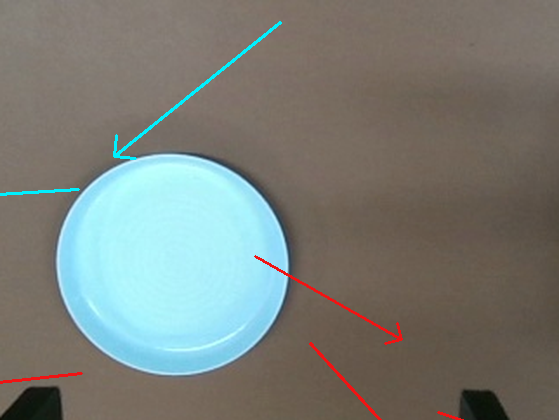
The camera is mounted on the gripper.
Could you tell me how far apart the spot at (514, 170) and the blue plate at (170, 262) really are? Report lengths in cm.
Approximately 29.3 cm.
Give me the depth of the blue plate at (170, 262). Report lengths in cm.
Approximately 56.2 cm.
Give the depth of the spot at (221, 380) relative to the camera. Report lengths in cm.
Approximately 59.0 cm.
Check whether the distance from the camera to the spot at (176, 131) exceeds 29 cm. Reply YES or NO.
YES.
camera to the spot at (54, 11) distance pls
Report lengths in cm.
Approximately 52.2 cm.
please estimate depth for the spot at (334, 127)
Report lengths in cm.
Approximately 53.9 cm.
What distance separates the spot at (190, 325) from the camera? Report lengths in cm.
Approximately 57.4 cm.
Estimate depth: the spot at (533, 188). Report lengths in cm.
Approximately 54.8 cm.
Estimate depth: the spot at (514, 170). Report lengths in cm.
Approximately 54.5 cm.
